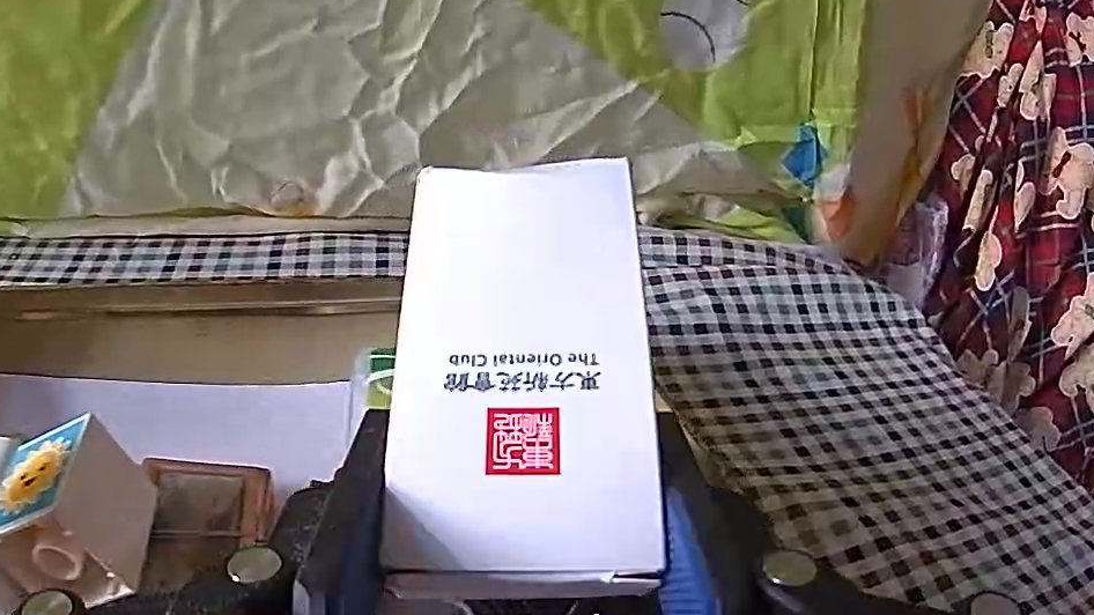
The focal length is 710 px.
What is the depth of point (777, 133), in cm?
43.4
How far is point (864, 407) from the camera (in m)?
0.30
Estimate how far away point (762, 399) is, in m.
0.30
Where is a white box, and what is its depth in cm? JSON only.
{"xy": [523, 471], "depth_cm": 9.9}
